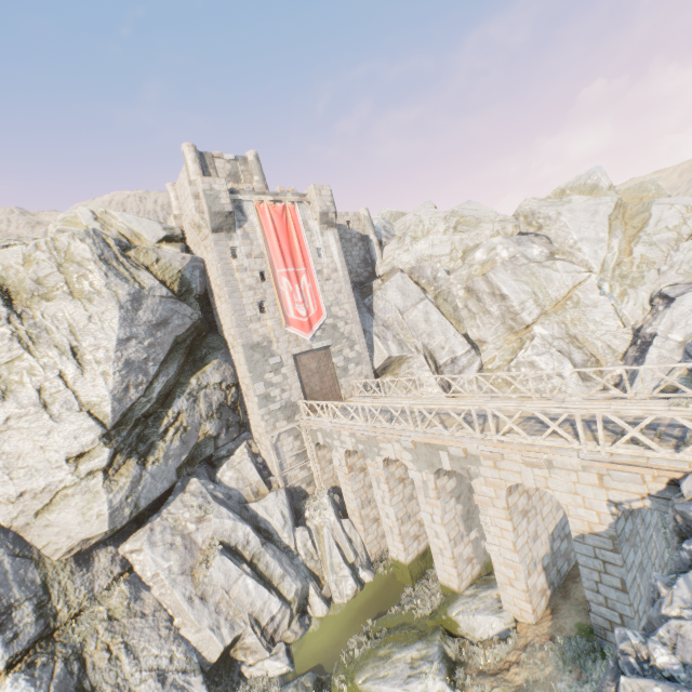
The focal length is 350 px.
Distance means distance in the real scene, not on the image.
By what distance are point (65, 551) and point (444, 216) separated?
3456 cm

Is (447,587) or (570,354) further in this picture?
(570,354)

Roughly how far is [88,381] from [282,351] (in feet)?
31.6

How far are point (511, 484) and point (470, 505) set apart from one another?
4205 mm

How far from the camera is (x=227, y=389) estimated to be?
20.3 m

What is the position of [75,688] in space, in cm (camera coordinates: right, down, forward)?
(-930, 1175, 1188)

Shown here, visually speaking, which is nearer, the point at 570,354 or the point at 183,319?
the point at 183,319

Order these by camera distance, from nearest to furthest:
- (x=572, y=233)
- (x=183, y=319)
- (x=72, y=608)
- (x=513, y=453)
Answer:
(x=513, y=453), (x=72, y=608), (x=183, y=319), (x=572, y=233)

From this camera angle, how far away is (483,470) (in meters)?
12.0

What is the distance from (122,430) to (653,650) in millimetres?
17819

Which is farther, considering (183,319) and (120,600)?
(183,319)

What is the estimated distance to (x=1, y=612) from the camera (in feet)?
39.9

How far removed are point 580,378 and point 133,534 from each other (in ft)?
89.3

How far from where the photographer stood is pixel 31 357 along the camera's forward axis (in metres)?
14.8

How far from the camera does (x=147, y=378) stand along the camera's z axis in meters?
16.6

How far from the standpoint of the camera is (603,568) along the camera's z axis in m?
9.66

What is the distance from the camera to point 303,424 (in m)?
20.8

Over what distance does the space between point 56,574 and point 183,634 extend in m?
5.60

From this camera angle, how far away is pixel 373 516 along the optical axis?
19.5 metres

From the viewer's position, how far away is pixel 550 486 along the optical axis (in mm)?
10289

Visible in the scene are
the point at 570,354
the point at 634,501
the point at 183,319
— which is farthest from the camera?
the point at 570,354

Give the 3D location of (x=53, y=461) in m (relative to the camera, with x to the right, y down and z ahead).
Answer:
(-11.95, 4.70, 14.13)

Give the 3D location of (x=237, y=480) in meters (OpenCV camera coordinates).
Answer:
(-6.02, 7.46, 19.17)
